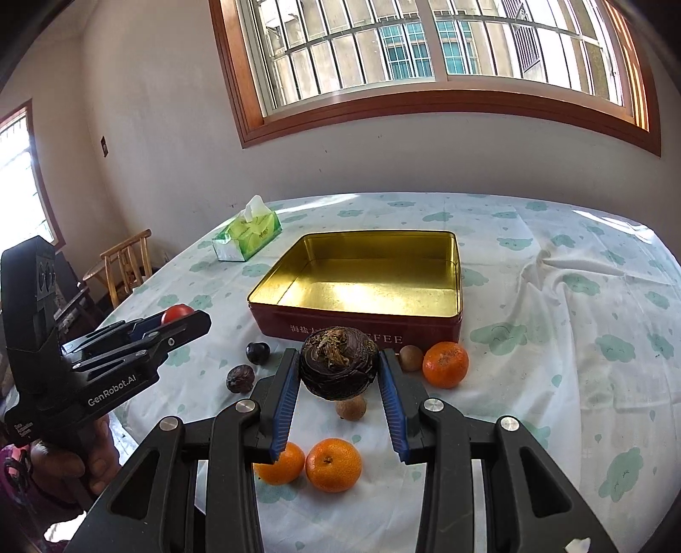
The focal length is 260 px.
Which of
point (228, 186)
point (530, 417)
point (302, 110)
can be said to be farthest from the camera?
point (228, 186)

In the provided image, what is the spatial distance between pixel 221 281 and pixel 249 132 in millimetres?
718

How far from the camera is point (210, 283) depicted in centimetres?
45.8

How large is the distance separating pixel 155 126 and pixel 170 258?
107.7cm

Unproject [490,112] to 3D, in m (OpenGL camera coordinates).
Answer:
(0.402, 0.470, -0.489)

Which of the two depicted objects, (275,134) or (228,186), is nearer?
(275,134)

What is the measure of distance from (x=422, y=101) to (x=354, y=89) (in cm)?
29.6

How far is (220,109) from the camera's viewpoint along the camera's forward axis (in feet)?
2.694

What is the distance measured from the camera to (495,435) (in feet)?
0.196

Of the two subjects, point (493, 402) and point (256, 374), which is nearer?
point (493, 402)

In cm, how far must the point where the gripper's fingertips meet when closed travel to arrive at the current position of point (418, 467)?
11.6

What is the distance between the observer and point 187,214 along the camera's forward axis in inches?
52.27

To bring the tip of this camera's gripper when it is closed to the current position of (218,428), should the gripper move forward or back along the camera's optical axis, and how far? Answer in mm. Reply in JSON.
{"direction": "back", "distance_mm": 68}

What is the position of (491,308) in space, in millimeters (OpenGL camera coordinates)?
(179, -23, -270)

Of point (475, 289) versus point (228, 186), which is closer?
point (475, 289)

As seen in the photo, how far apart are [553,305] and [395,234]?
0.794 ft

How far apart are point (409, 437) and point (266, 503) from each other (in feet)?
0.560

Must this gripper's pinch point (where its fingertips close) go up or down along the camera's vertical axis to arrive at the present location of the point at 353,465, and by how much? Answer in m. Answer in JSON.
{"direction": "down", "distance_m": 0.084}

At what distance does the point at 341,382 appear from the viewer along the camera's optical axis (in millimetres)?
106

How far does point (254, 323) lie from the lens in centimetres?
33.6

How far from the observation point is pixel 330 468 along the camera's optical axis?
146 mm

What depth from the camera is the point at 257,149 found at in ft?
2.906

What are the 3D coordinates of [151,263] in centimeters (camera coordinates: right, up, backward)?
(-182.0, 25.1, -206.4)

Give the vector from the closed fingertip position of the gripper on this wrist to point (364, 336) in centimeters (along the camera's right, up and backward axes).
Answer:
(1.1, 1.4, 0.7)

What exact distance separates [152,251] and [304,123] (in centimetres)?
195.1

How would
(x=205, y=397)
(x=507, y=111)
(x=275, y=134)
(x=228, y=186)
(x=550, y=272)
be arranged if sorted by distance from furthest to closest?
(x=228, y=186)
(x=275, y=134)
(x=507, y=111)
(x=550, y=272)
(x=205, y=397)

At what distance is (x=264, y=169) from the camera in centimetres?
93.3
